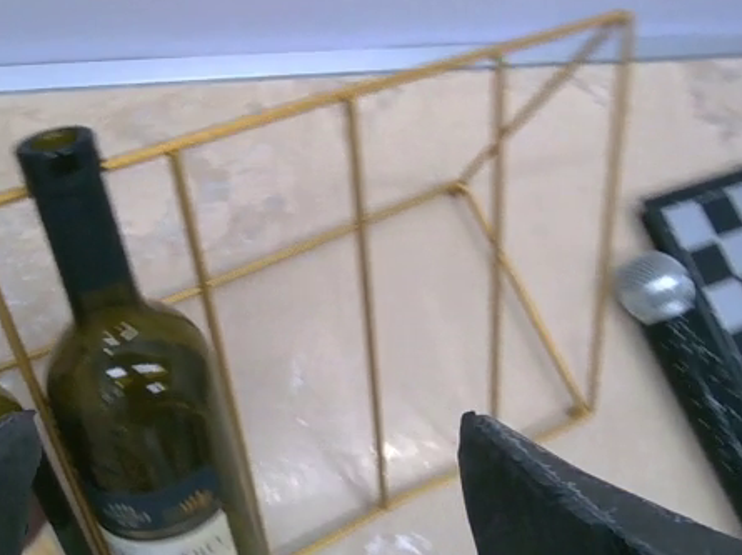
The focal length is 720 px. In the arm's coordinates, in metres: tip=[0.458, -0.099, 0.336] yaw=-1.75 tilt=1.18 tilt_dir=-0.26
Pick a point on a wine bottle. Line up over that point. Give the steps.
Wine bottle: at (135, 384)
Going straight down, the gripper lands at: (185, 492)
Error right in the picture ≈ -0.024 m
Error up in the picture ≈ 0.039 m
Picture right, in the arm's axes = (cos(yaw), sin(yaw)) = (cos(-1.75), sin(-1.75)) = (-0.178, -0.984)
Picture up, in the arm's axes = (-sin(yaw), cos(yaw)) = (0.984, -0.178)
Move = error right × picture right + error up × picture up = -0.024 × (-0.178, -0.984) + 0.039 × (0.984, -0.178) = (0.043, 0.017) m
Goal = tip + move = (0.458, -0.099) + (0.043, 0.017) = (0.501, -0.082) m
Length of the move = √(0.043² + 0.017²) = 0.046 m
Lined up before moving (within 0.02 m)? 0.046 ≥ 0.02, so no
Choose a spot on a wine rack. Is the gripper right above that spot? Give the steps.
Wine rack: at (507, 280)
Going straight down, the gripper lands at: (185, 492)
Error right in the picture ≈ 0.248 m
Error up in the picture ≈ 0.174 m
Picture right, in the arm's axes = (cos(yaw), sin(yaw)) = (cos(-1.75), sin(-1.75)) = (-0.178, -0.984)
Picture up, in the arm's axes = (-sin(yaw), cos(yaw)) = (0.984, -0.178)
Move = error right × picture right + error up × picture up = 0.248 × (-0.178, -0.984) + 0.174 × (0.984, -0.178) = (0.127, -0.275) m
Goal = tip + move = (0.458, -0.099) + (0.127, -0.275) = (0.585, -0.374) m
Length of the move = √(0.127² + (-0.275)²) = 0.303 m
Lined up (within 0.02 m)? 0.303 ≥ 0.02, so no
